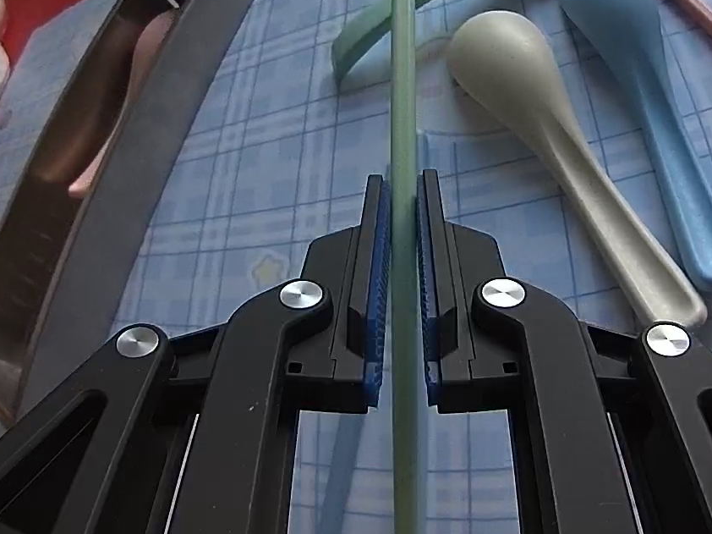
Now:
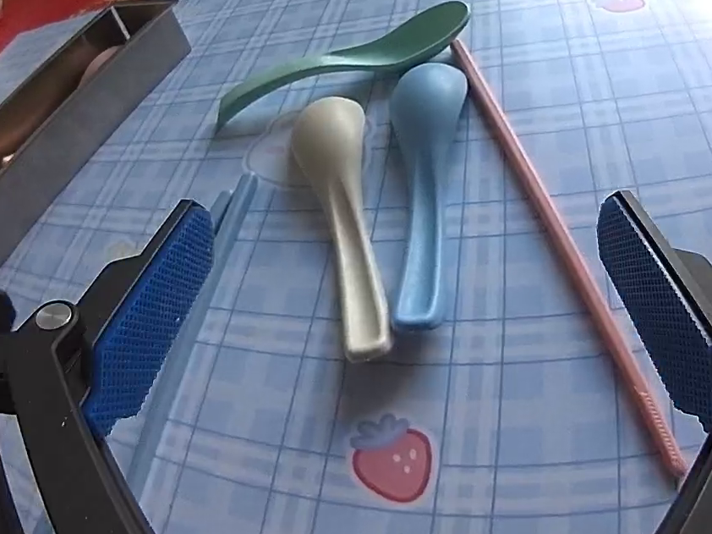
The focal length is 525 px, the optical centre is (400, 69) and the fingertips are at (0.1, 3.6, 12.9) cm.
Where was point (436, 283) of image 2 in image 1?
out of view
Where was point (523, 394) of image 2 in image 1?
out of view
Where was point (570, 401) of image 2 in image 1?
out of view
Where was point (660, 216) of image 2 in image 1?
out of view
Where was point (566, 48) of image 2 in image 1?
out of view
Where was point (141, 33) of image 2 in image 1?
out of view
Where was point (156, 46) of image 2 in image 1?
[217, 0]
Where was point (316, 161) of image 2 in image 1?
[506, 95]
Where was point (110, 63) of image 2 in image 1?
[171, 35]
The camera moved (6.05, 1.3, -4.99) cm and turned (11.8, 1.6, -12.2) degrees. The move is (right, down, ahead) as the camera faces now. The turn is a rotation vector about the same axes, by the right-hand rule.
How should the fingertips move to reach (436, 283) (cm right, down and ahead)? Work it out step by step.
Match in image 1: out of view, so can't triangulate
Depth ~ 16.0 cm
Right of the camera ~ 1.2 cm
Down from the camera ~ 6.9 cm
From the fingertips = (right, down, depth) - fingertips = (1.2, 6.9, 16.0) - (0.1, 3.6, 12.9) = (1.1, 3.3, 3.1) cm
Between the fingers? no
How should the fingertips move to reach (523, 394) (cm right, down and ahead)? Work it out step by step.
Match in image 1: out of view, so can't triangulate
Depth ~ 13.0 cm
Right of the camera ~ 3.6 cm
Down from the camera ~ 9.6 cm
From the fingertips = (right, down, depth) - fingertips = (3.6, 9.6, 13.0) - (0.1, 3.6, 12.9) = (3.5, 6.0, 0.1) cm
Between the fingers? no
